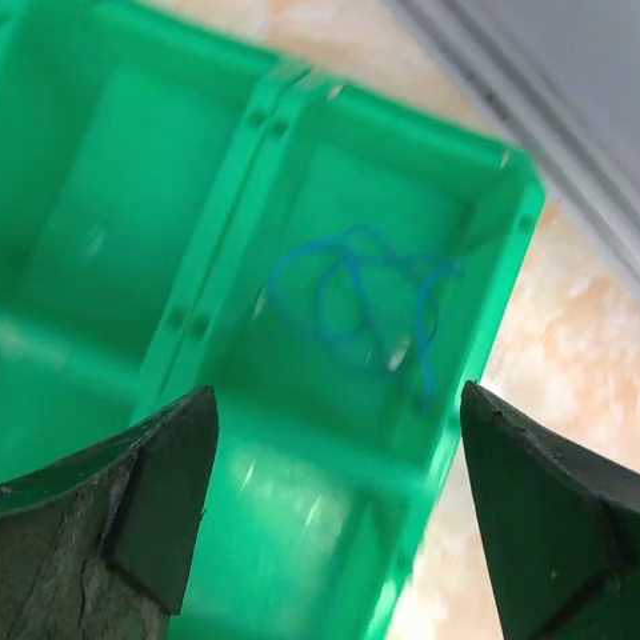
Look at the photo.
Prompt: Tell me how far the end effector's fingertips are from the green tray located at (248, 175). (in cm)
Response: I estimate 11.3 centimeters.

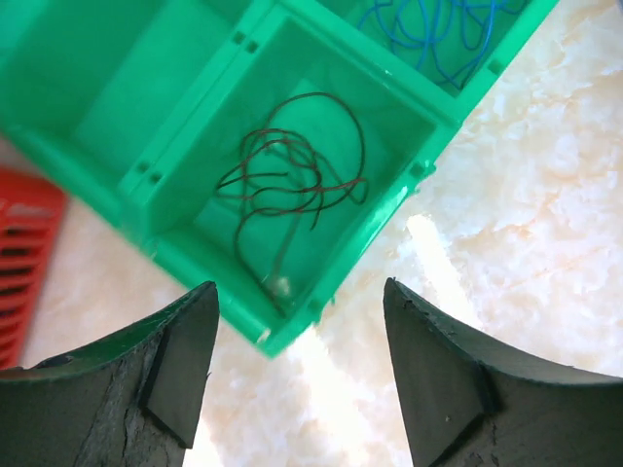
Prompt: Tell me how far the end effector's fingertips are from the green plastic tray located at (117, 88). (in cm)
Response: I estimate 24.4 centimeters.

